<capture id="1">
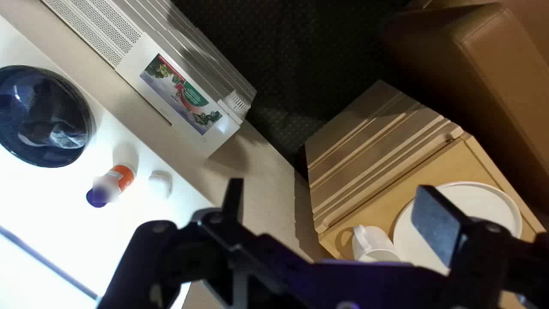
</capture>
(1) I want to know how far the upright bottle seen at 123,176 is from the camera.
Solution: 594 millimetres
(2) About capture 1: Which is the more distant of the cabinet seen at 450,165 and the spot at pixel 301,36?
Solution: The spot at pixel 301,36
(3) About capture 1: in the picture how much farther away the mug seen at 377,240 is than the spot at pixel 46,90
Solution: 119 millimetres
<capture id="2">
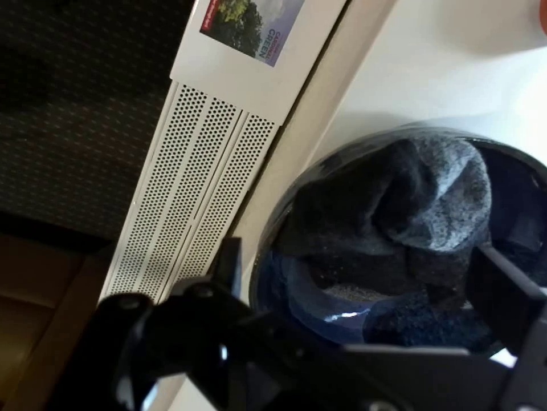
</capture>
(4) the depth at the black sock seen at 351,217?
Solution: 188 millimetres
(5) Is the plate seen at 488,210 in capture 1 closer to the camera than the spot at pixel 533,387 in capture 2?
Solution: No
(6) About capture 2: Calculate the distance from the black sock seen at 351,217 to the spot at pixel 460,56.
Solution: 118 millimetres
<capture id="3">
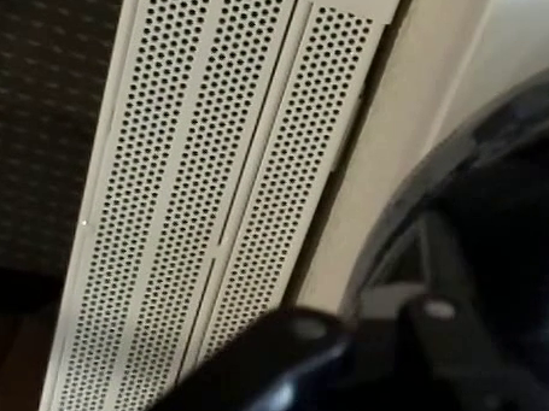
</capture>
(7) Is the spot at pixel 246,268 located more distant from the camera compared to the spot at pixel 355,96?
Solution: Yes
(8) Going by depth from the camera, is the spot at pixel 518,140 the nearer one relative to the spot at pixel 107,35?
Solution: Yes
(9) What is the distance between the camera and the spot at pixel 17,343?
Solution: 1155 millimetres
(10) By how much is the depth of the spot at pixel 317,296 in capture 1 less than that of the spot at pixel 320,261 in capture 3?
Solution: 405 millimetres
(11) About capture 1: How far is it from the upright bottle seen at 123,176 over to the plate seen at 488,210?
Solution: 741 millimetres
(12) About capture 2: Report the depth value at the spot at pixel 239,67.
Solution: 399 millimetres
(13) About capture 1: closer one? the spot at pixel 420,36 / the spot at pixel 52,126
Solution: The spot at pixel 52,126
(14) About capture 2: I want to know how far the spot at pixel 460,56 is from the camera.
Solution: 230 millimetres
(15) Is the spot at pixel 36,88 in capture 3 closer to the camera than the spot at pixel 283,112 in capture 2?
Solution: No
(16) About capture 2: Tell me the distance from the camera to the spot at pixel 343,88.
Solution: 242 millimetres
